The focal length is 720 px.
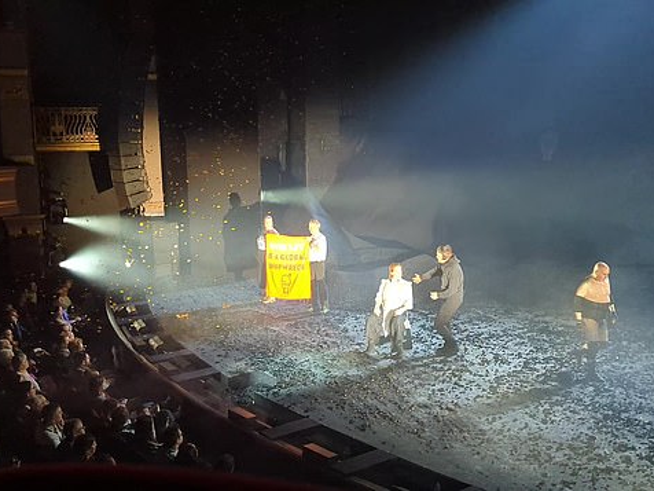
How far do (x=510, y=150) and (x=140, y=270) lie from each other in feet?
34.7

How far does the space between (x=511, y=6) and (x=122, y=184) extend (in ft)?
37.6

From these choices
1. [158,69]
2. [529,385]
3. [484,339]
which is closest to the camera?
[529,385]

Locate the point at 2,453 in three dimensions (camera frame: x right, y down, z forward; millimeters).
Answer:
(-3035, 1938, 6701)

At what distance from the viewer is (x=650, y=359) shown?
38.1ft

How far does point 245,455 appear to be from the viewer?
781 centimetres

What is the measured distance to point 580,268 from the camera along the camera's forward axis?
1807 centimetres

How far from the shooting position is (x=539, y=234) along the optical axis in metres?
19.6

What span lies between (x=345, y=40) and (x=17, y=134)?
28.0 ft

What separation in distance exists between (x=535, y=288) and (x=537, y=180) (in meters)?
4.41

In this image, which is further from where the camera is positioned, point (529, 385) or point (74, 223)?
point (74, 223)

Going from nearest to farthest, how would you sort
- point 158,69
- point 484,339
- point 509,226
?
1. point 484,339
2. point 158,69
3. point 509,226

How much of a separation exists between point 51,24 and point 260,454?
42.9 feet

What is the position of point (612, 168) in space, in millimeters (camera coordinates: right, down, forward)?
(7682, -2073, 19298)

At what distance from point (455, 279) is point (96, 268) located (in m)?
9.21

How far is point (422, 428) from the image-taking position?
30.4 ft

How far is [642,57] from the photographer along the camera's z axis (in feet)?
62.0

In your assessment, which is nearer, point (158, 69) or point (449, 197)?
point (158, 69)

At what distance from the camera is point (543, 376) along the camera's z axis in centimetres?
1090

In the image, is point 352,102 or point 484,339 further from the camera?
point 352,102

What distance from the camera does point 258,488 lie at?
114 cm

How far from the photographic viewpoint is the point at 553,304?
15.3m

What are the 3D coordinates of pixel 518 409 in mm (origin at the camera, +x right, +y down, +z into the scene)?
(2593, 2212, 9690)
